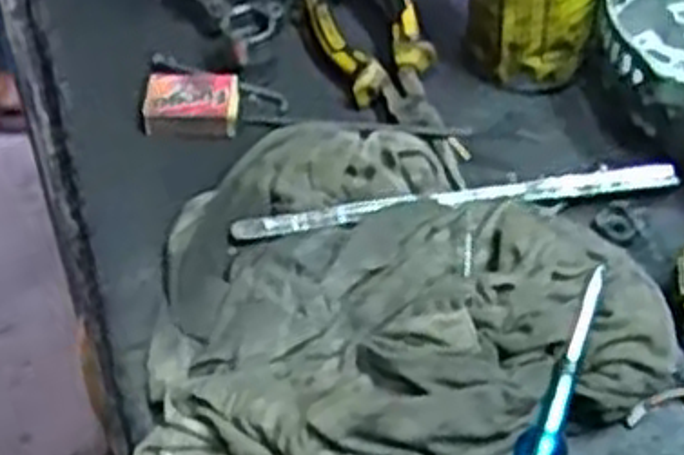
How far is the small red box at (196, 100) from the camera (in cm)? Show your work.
Opposite edges: (142, 102), (240, 105)
Real size ≈ 5.7 cm
Size in the image = √((240 - 142)² + (105 - 102)²) = 98 px
Focal length ≈ 1210 px
Distance from the camera = focal length × real size / size in the image = 1210 × 5.7 / 98 = 70.4 cm
